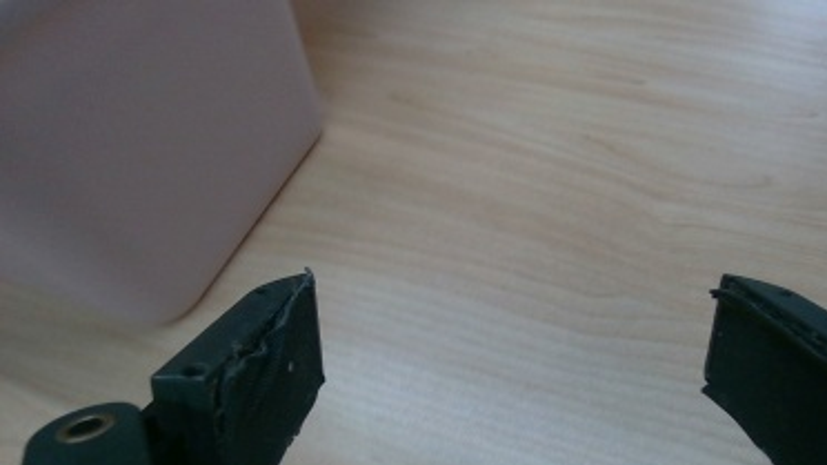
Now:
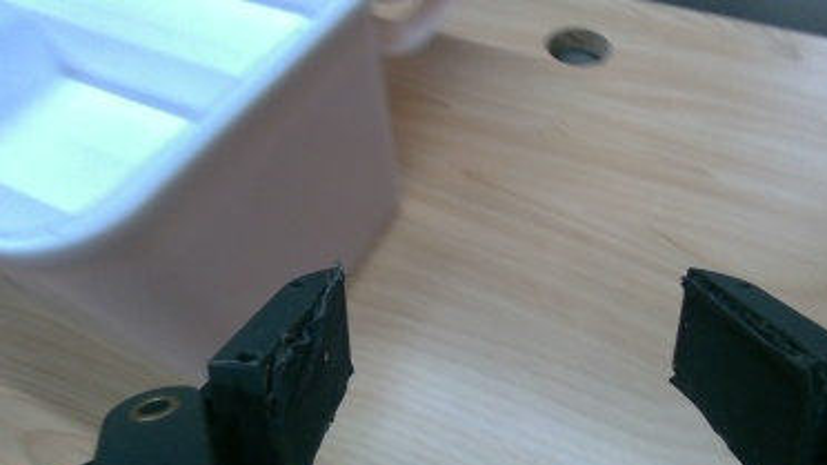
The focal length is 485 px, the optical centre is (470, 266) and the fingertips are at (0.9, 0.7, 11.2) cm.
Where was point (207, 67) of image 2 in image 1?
out of view
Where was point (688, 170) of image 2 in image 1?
[622, 80]
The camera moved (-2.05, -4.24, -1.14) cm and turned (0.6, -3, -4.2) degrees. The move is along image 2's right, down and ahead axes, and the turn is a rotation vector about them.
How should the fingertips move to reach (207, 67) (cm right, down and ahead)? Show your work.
Same point in image 1: out of view, so can't triangulate
Estimated depth ≈ 19.9 cm
Right of the camera = (x − centre x) × depth ÷ focal length = (207 − 470) × 19.9 ÷ 485 = -10.8 cm
Down from the camera = (y − centre y) × depth ÷ focal length = (67 − 266) × 19.9 ÷ 485 = -8.2 cm
From the fingertips = (right, down, depth) − fingertips = (-10.8, -8.2, 19.9) − (0.9, 0.7, 11.2) = (-11.7, -8.9, 8.7) cm
Is that point where the fingertips would close? no
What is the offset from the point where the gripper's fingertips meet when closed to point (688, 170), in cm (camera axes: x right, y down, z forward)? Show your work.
Same point in image 1: (622, 80)
Lens distortion: small
Without the rotation = (622, 80) rotated by (-0.6, 3, 4.2) degrees = (663, 95)
Parallax in y = 95 − 170 = -75 px
Pixels from centre = 95 − 266 = -171 px
Depth = (focal length × move down − pixels from centre × move ahead) ÷ parallax = (485 × (-4.24) − (-171) × (-1.14)) ÷ (-75) = (-2056.4 − 194.94) ÷ (-75) = -2251.34 ÷ (-75) = 30.0 cm
Right of the camera = (x − centre x) × depth ÷ focal length = (688 − 470) × 30.0 ÷ 485 = 13.5 cm
Down from the camera = (y − centre y) × depth ÷ focal length = (170 − 266) × 30.0 ÷ 485 = -5.9 cm
From the fingertips = (right, down, depth) − fingertips = (13.5, -5.9, 30.0) − (0.9, 0.7, 11.2) = (12.6, -6.6, 18.8) cm
Is that point where the fingertips would close? no
